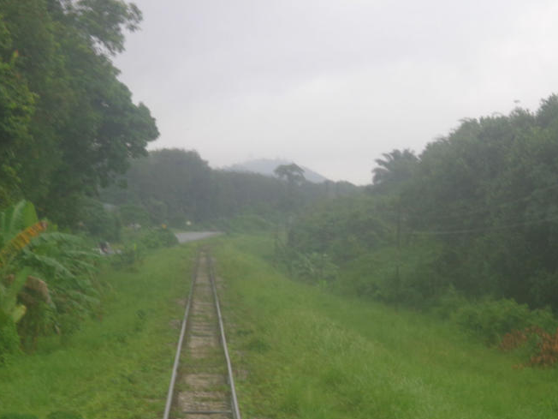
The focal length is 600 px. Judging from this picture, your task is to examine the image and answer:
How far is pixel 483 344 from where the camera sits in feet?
54.4

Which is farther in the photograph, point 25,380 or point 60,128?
point 60,128

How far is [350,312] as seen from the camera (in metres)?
20.0

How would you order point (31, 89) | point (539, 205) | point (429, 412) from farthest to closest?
point (539, 205), point (31, 89), point (429, 412)

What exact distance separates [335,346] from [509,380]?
3.58 metres

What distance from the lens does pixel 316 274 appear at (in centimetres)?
3107

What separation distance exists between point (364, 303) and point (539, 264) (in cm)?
673

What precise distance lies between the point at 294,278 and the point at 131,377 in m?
22.3

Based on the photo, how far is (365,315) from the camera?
19575mm

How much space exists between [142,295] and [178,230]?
196ft

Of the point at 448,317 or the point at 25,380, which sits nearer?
the point at 25,380

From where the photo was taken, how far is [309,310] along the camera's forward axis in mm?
18146

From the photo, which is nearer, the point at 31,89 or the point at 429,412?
the point at 429,412

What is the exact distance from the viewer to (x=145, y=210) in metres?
66.6

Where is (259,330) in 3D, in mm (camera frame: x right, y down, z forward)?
(-478, 2951, 14678)

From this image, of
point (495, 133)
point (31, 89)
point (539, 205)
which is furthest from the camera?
point (495, 133)

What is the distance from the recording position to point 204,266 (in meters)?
30.7

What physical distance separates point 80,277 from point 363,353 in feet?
21.1

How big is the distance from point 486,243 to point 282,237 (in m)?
42.6

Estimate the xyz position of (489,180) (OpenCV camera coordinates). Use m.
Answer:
(7.57, -1.05, 22.15)

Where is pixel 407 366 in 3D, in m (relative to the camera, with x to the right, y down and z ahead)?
(2.48, 3.03, 11.80)

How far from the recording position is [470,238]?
75.6 ft

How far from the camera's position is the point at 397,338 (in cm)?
1607
